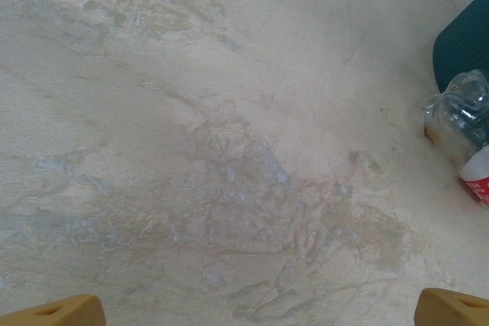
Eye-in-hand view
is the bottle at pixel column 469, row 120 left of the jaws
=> no
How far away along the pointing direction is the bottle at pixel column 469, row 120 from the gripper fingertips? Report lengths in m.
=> 0.165 m
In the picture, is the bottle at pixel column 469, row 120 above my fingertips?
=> yes
